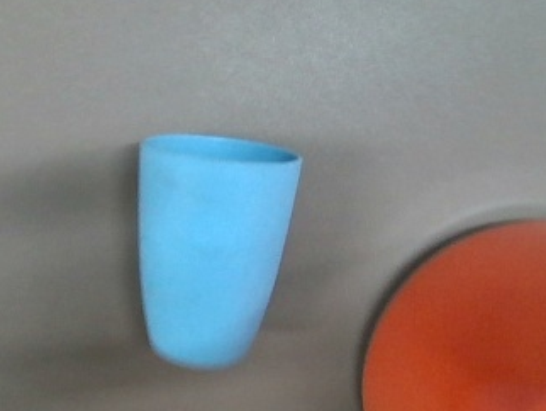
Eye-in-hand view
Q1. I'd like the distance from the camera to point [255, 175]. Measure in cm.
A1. 29.5 centimetres.

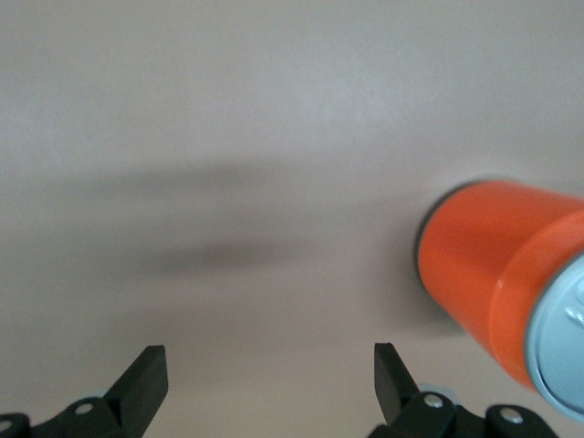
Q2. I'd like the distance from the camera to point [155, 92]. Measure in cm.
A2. 39.1 centimetres.

